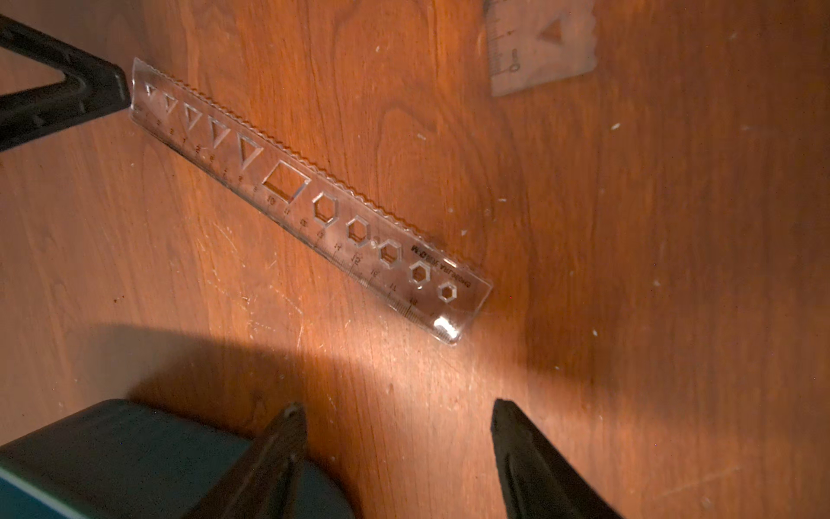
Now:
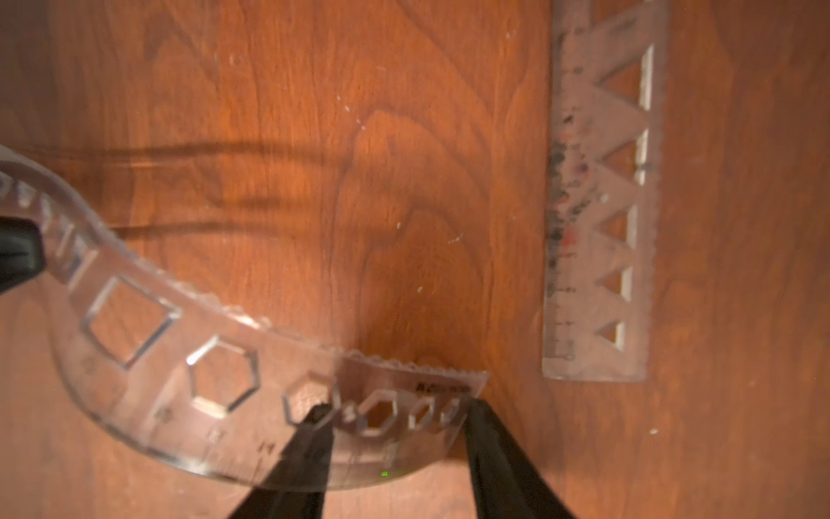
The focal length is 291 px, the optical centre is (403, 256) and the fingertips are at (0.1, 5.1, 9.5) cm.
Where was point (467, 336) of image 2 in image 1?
[421, 79]
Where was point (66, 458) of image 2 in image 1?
[180, 253]
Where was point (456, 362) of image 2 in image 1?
[415, 108]
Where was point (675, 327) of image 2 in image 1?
[627, 0]
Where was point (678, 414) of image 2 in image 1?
[642, 100]
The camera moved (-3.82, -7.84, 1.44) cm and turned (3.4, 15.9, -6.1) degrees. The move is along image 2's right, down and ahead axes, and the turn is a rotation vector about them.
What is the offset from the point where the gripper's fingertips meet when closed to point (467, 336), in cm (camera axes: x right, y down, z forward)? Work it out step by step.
In image 1: (421, 79)
Lens distortion: small, but non-square pixels can throw off triangulation
Depth ≈ 9.3 cm
Right of the camera ≈ 2.1 cm
Down from the camera ≈ 2.4 cm
Offset = (right, down, depth) - fingertips = (2.1, 2.4, 9.3) - (0.1, 5.1, 9.5) = (2.0, -2.7, -0.2) cm
Would closing now pinch that exact spot? no
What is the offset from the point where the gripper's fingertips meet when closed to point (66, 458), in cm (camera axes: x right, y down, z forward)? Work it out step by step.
In image 1: (180, 253)
Lens distortion: small
Without the rotation = (180, 253) rotated by (-3.4, -15.9, 6.1) degrees = (14, 236)
Shift in y = 236 - 458 = -222 px
Pixels from centre = 236 - 256 = -20 px
Depth = (focal length * move down - pixels from centre * move ahead) / shift = (291 * (-7.84) - (-20) * 1.44) / (-222) = (-2281.44 - (-28.8)) / (-222) = -2252.64 / (-222) = 10.1 cm
Right of the camera ≈ -11.7 cm
Down from the camera ≈ 6.6 cm
Offset = (right, down, depth) - fingertips = (-11.7, 6.6, 10.1) - (0.1, 5.1, 9.5) = (-11.8, 1.5, 0.6) cm
Would closing now pinch that exact spot? no
